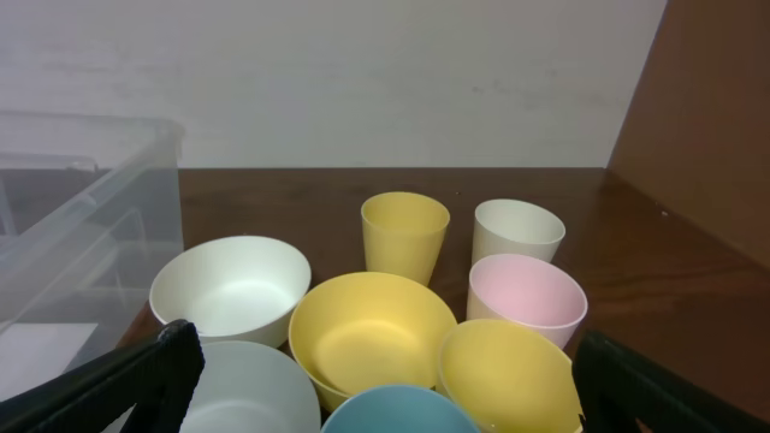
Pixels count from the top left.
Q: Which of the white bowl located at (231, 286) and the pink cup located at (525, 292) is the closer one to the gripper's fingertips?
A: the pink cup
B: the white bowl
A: A
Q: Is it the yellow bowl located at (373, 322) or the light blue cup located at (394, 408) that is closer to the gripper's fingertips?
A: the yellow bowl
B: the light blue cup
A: B
